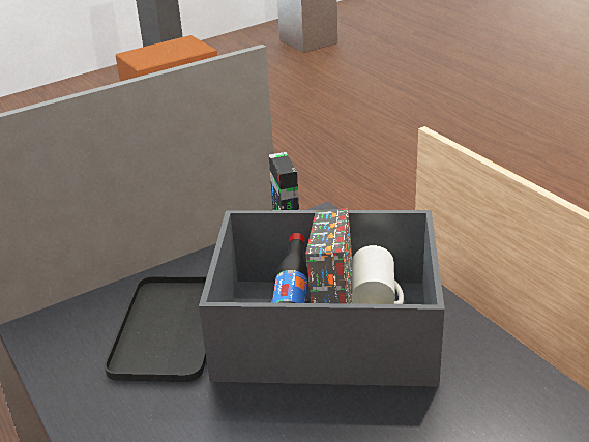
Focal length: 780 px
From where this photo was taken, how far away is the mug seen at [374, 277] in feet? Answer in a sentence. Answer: It's about 4.7 feet away.
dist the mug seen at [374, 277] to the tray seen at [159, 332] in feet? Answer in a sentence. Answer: It comes to 1.4 feet.
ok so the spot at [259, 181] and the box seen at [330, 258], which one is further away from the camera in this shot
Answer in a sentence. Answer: The spot at [259, 181] is farther.
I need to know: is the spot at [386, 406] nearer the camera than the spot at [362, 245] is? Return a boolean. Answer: true
